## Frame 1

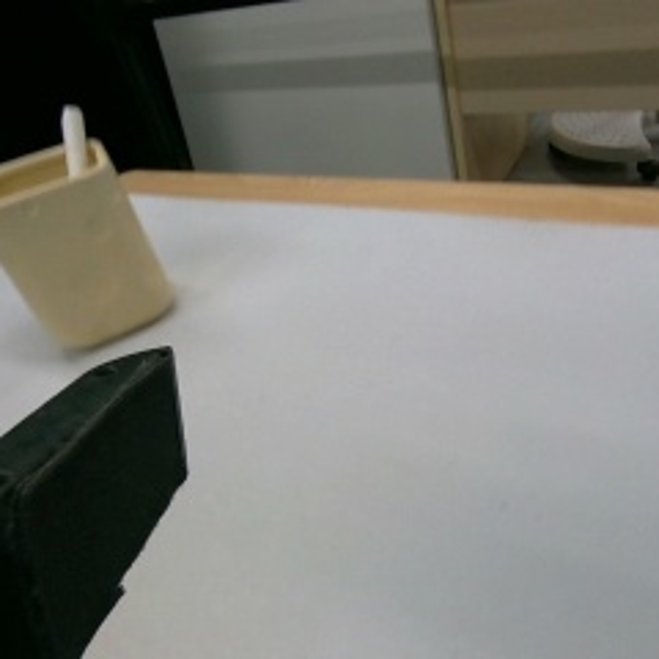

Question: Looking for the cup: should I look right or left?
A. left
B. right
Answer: A

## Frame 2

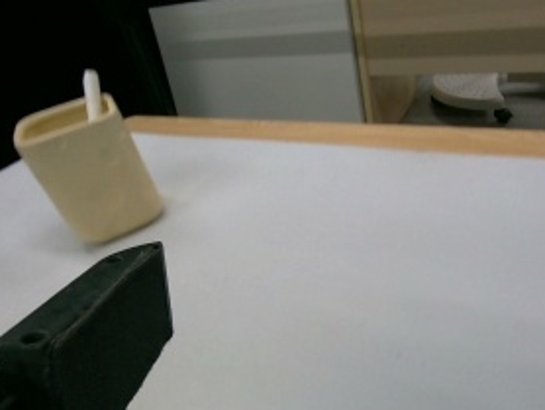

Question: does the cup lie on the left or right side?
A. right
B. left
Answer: B

